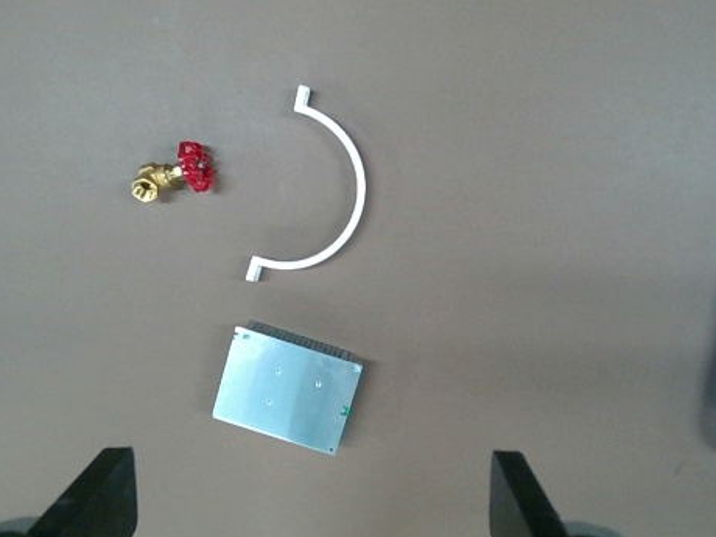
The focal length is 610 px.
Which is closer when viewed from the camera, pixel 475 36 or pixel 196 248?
pixel 475 36

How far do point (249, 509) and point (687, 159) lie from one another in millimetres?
576

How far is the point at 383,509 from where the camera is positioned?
2.122 ft

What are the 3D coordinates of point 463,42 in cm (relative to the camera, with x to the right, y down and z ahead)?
(10.2, -21.9, 58.1)

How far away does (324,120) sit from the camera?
0.58 metres

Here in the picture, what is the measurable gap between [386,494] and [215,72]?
471mm

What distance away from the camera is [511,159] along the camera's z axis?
593mm

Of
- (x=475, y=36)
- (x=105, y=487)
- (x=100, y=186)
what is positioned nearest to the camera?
(x=105, y=487)

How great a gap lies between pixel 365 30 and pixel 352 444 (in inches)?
16.62

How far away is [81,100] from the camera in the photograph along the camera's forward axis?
60.7cm

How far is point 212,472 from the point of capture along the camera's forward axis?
0.65 meters

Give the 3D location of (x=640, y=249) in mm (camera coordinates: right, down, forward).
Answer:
(280, -19, 599)

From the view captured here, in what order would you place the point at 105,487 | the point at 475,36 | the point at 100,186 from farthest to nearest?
the point at 100,186
the point at 475,36
the point at 105,487

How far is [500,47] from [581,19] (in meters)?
0.08

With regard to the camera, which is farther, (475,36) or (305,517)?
(305,517)

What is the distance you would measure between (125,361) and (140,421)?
0.07 metres

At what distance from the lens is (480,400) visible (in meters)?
0.63

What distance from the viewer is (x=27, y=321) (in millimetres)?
641

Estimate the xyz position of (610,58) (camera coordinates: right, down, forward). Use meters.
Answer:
(0.244, -0.203, 0.577)

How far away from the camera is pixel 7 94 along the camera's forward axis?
61.0cm

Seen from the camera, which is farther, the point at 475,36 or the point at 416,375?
the point at 416,375

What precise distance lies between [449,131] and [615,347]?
10.85 inches

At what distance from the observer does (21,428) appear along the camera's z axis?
65.6 centimetres
